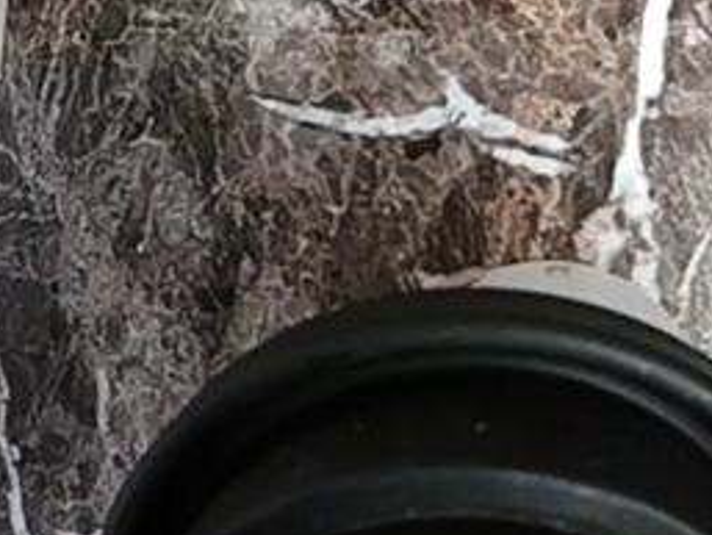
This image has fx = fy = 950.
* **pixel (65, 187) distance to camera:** 23.2 centimetres.
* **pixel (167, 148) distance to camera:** 22.3 centimetres.
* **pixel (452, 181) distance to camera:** 20.8 centimetres.
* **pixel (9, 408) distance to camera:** 24.8 centimetres.
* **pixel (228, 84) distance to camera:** 21.7 centimetres.
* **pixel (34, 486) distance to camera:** 25.1 centimetres.
